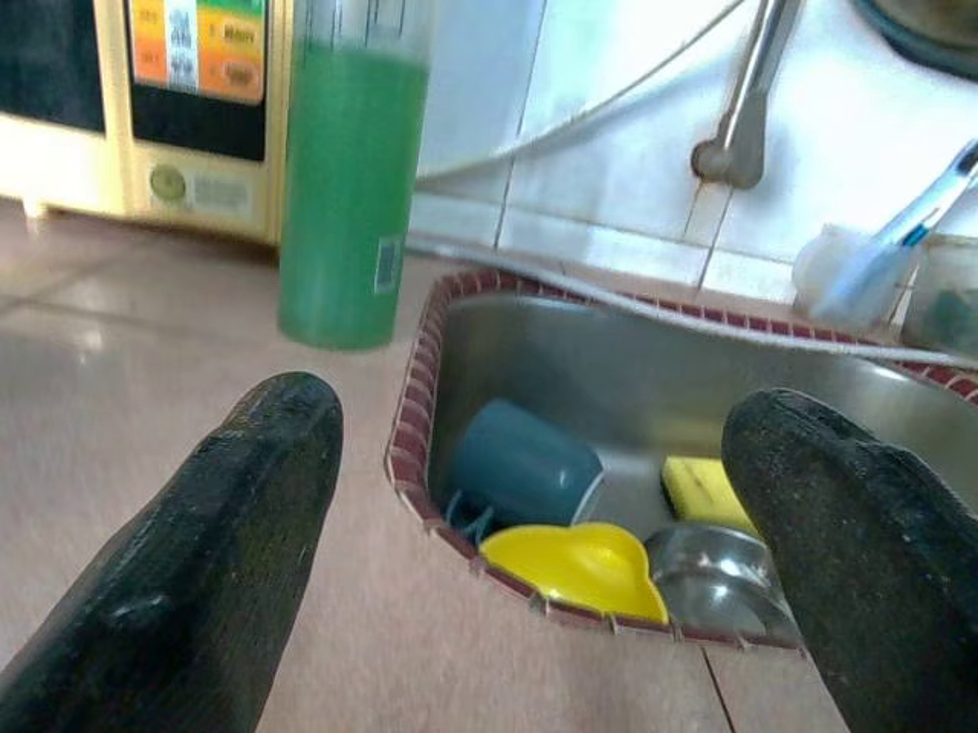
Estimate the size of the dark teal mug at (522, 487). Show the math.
True size ≈ 9.7 cm
Endpoints: (454, 454), (582, 517)
Apparent size = √((582 − 454)² + (517 − 454)²) = 143 px
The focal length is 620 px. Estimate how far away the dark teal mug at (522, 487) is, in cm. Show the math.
Depth = focal length × true size / apparent size = 620 × 9.7 / 143 = 42.1 cm
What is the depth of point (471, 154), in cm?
51.5
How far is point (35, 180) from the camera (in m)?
0.349
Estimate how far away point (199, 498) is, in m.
0.066
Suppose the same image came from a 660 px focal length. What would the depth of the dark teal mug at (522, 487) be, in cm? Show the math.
Depth = focal length × true size / apparent size = 660 × 9.7 / 143 = 44.8 cm
